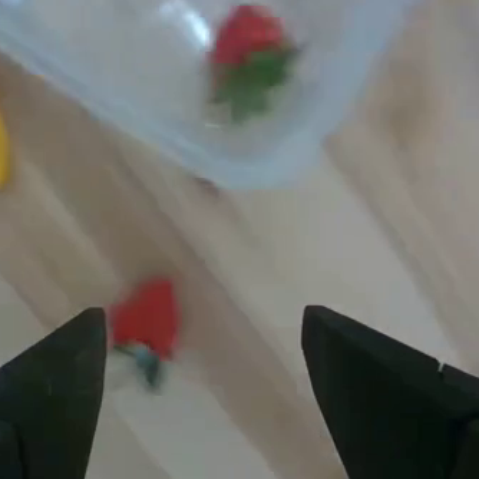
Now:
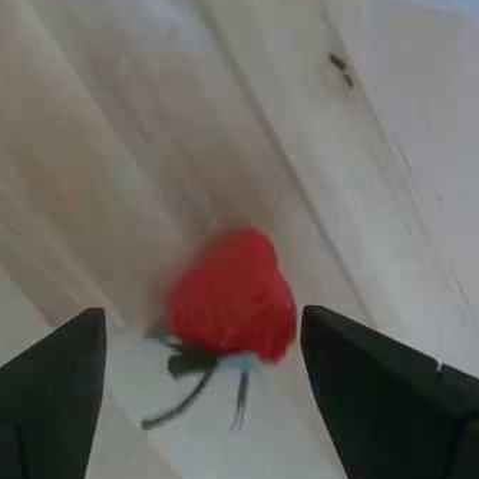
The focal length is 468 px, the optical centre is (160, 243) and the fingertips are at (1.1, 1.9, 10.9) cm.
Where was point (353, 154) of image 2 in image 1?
[225, 231]
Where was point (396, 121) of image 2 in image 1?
[250, 210]
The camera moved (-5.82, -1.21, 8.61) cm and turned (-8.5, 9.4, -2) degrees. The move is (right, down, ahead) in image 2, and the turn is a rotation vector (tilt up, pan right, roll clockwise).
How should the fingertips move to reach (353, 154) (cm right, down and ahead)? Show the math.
Same point in image 1: (225, 231)
Lens distortion: small
Without the rotation = (225, 231) rotated by (8.5, -9.4, 2) degrees = (150, 162)
Parallax in x = 150 - 353 = -203 px
Pixels from centre = 150 - 160 = -10 px
Depth = (focal length · move right - pixels from centre · move ahead) / parallax = (468 · (-5.82) - (-10) · 8.61) / (-203) = (-2723.76 - (-86.1)) / (-203) = -2637.66 / (-203) = 13.0 cm
Right of the camera = (x - centre x) · depth / focal length = (353 - 160) · 13.0 / 468 = 5.4 cm
Down from the camera = (y - centre y) · depth / focal length = (154 - 243) · 13.0 / 468 = -2.5 cm
Offset = (right, down, depth) - fingertips = (5.4, -2.5, 13.0) - (1.1, 1.9, 10.9) = (4.3, -4.4, 2.1) cm
Would the fingertips close on that exact spot? no
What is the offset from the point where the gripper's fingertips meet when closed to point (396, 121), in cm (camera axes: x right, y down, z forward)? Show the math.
Same point in image 1: (250, 210)
Lens distortion: small
Without the rotation = (250, 210) rotated by (8.5, -9.4, 2) degrees = (175, 142)
Parallax in x = 175 - 396 = -221 px
Pixels from centre = 175 - 160 = 15 px
Depth = (focal length · move right - pixels from centre · move ahead) / parallax = (468 · (-5.82) - 15 · 8.61) / (-221) = (-2723.76 - 129.15) / (-221) = -2852.91 / (-221) = 12.9 cm
Right of the camera = (x - centre x) · depth / focal length = (396 - 160) · 12.9 / 468 = 6.5 cm
Down from the camera = (y - centre y) · depth / focal length = (121 - 243) · 12.9 / 468 = -3.4 cm
Offset = (right, down, depth) - fingertips = (6.5, -3.4, 12.9) - (1.1, 1.9, 10.9) = (5.4, -5.3, 2.0) cm
Would the fingertips close on that exact spot? no
